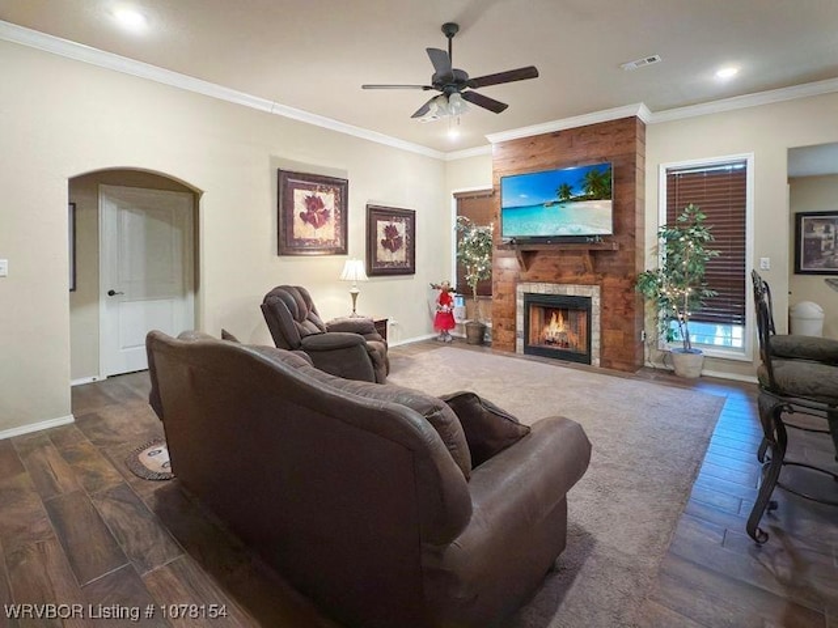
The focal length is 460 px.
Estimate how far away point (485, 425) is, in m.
1.57
